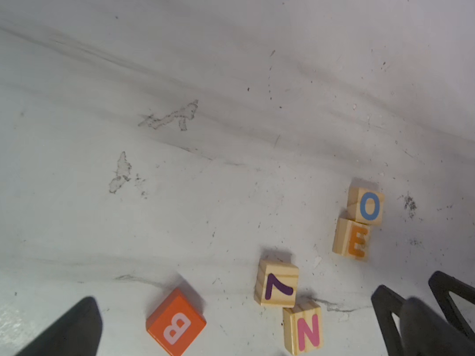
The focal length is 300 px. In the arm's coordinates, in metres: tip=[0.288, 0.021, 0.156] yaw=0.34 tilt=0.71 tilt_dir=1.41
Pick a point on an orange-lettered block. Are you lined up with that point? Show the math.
Orange-lettered block: at (351, 233)
Spot straight below the gripper: (183, 243)
Offset right in the picture ≈ 0.144 m
Offset up in the picture ≈ 0.001 m
Picture right, in the arm's axes = (cos(yaw), sin(yaw)) = (cos(0.34), sin(0.34)) = (0.943, 0.333)
Picture up, in the arm's axes = (-sin(yaw), cos(yaw)) = (-0.333, 0.943)
Move = offset right × picture right + offset up × picture up = 0.144 × (0.943, 0.333) + 0.001 × (-0.333, 0.943) = (0.135, 0.049) m
New position = tip + move = (0.288, 0.021) + (0.135, 0.049) = (0.423, 0.070) m
Distance to move = √(0.135² + 0.049²) = 0.144 m
Lined up (within 0.02 m)? 0.144 ≥ 0.02, so no
